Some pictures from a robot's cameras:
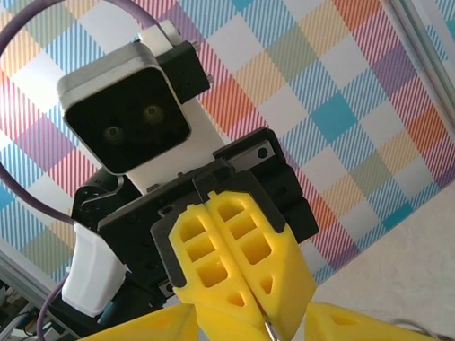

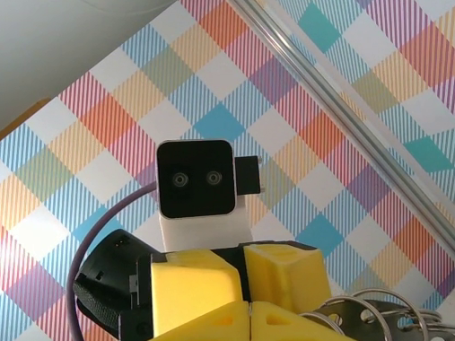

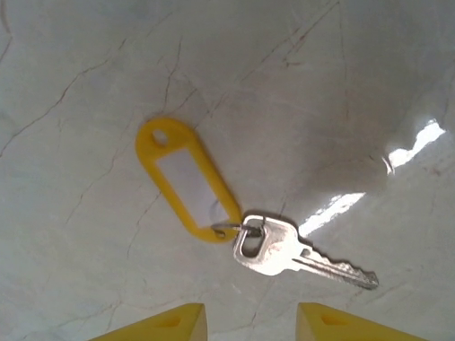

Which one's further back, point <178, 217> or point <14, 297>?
Point <14, 297> is deeper.
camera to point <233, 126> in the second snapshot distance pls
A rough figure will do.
Roughly 823 mm.
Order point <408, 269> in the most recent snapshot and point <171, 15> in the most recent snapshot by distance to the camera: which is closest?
That would be point <171, 15> in the most recent snapshot.
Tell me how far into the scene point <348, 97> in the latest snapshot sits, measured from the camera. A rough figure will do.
That's 93 mm.
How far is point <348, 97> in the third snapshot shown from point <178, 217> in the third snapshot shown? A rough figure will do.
About 72 mm apart.
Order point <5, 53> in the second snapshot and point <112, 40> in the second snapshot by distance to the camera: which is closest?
It looks like point <5, 53> in the second snapshot is nearer.
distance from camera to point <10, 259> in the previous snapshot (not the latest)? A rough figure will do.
736 mm, roughly.
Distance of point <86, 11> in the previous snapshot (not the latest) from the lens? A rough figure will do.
Looks like 2377 mm.
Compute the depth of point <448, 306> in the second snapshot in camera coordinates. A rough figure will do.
Looks like 744 mm.
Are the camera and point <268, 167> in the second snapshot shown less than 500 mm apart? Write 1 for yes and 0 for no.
0
